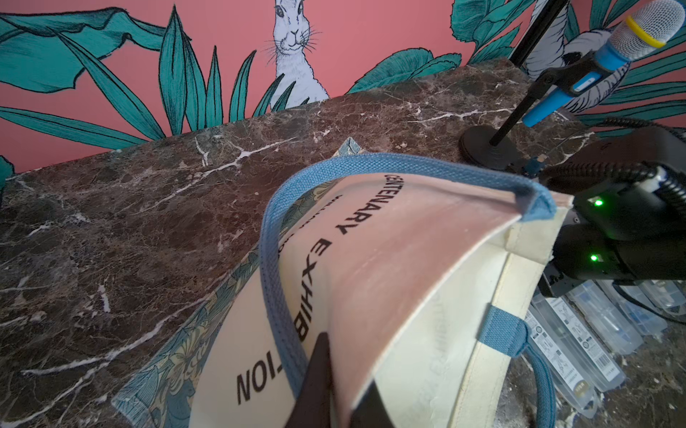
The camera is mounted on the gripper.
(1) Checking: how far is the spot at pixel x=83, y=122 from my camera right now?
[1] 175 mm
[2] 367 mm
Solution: 2
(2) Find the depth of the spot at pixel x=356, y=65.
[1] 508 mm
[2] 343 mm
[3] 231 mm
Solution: 1
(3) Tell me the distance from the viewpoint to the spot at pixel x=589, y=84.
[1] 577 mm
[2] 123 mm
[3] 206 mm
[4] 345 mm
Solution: 4
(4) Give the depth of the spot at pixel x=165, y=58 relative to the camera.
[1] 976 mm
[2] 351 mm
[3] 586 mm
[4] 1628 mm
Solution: 2
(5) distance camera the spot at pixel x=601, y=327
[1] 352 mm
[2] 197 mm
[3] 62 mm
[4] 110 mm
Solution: 1
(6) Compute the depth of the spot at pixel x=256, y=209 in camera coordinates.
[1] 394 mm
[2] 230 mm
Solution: 1
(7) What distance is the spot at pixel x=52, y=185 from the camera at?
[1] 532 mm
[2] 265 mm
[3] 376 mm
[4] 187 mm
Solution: 3
